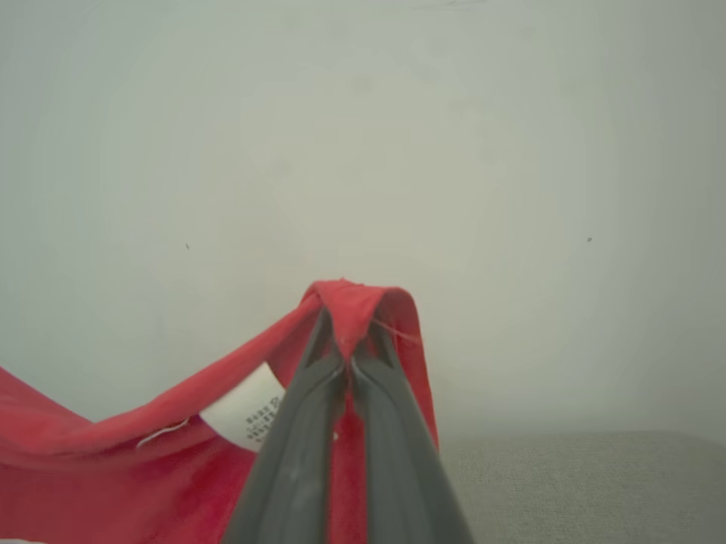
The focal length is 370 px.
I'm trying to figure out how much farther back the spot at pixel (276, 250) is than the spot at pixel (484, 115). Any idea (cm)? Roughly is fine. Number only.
11
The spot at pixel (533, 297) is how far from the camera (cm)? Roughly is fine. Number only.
52
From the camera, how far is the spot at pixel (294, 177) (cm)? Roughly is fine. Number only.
53
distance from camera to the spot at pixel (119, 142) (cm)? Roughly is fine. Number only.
56
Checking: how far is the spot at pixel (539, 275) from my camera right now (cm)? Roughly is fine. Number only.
51
